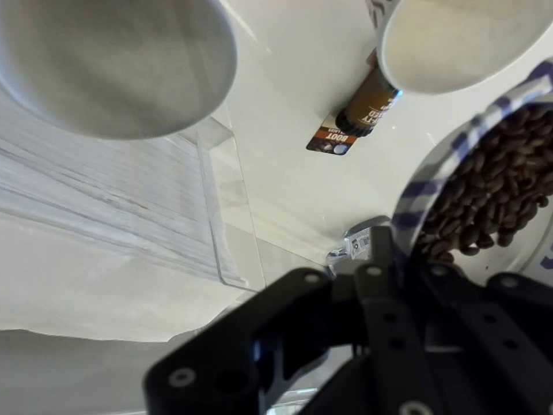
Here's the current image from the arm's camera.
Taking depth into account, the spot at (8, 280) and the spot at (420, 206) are 0.187 metres apart.
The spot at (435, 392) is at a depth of 0.072 metres.
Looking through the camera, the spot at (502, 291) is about 0.112 metres away.
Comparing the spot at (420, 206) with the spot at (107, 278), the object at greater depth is the spot at (107, 278).
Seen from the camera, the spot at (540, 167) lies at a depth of 0.165 metres.
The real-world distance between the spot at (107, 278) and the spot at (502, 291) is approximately 0.198 metres.
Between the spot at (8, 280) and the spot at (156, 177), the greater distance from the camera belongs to the spot at (156, 177).
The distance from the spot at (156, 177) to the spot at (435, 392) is 0.269 metres.
